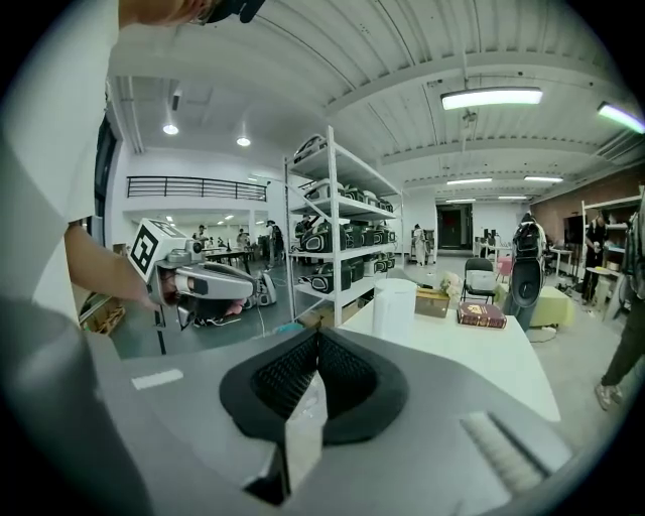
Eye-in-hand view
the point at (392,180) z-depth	14 ft
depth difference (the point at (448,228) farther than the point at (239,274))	16 ft
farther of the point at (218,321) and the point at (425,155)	the point at (425,155)
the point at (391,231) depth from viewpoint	7 ft
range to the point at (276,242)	19 ft
